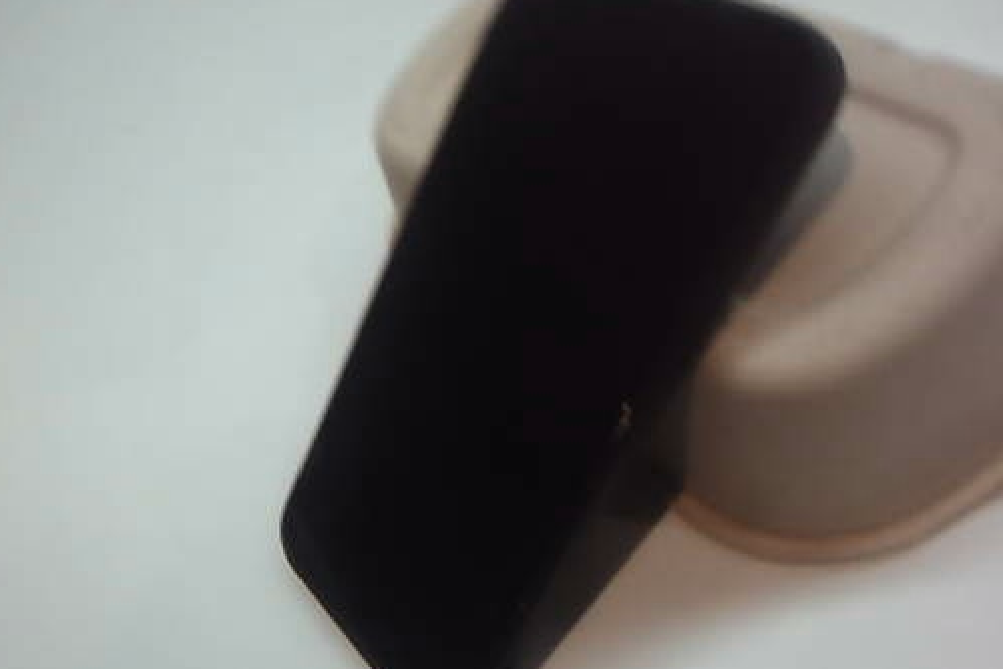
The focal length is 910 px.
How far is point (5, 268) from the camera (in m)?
0.396
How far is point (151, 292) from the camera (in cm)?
34.1
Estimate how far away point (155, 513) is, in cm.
29.0
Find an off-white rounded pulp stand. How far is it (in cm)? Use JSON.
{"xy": [847, 400], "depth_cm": 16.4}
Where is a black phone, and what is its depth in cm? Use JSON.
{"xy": [640, 117], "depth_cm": 16.5}
